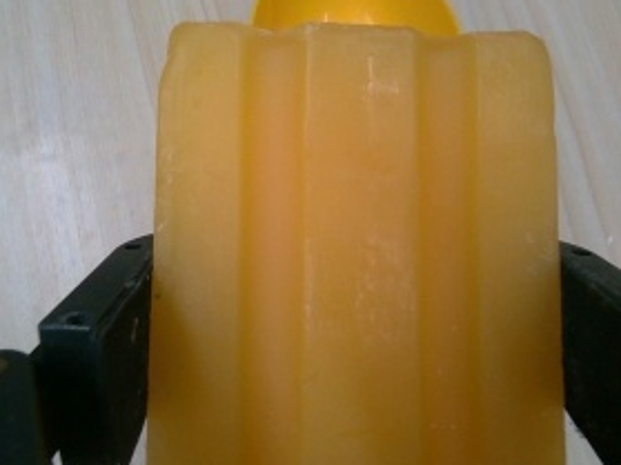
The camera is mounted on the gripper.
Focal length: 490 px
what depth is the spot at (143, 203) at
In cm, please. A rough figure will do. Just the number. 20
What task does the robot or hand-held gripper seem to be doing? Grasping an object
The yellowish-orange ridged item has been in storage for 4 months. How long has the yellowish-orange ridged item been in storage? 4 months
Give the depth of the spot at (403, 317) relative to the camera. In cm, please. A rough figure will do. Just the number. 7
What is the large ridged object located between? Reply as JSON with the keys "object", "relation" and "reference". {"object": "ridged object", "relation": "between", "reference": "black gripper fingers"}
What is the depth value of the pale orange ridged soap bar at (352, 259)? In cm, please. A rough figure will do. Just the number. 7
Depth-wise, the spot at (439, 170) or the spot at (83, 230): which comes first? spot at (439, 170)
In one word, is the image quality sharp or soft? Soft
